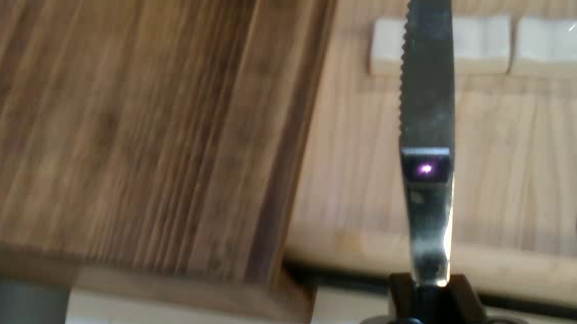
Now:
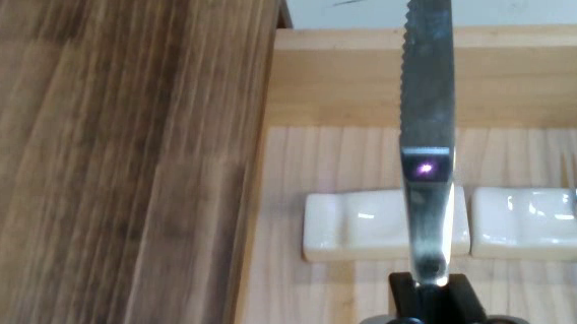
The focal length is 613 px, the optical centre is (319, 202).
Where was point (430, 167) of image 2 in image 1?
moved
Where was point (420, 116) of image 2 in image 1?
moved
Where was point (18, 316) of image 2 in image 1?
[160, 61]
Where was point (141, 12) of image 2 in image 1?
out of view
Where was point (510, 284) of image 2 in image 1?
[538, 97]
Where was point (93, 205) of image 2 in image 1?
out of view
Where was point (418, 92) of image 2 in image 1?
moved
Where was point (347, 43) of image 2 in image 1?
out of view
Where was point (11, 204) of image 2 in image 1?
out of view
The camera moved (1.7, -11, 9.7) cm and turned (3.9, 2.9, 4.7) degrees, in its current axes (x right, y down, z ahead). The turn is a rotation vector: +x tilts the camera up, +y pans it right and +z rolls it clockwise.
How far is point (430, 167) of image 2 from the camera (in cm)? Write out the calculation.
Same point in image 1: it moved, so can't triangulate
Estimated depth ~ 15.0 cm
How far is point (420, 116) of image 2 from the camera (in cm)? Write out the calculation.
Same point in image 1: it moved, so can't triangulate
Estimated depth ~ 14.9 cm
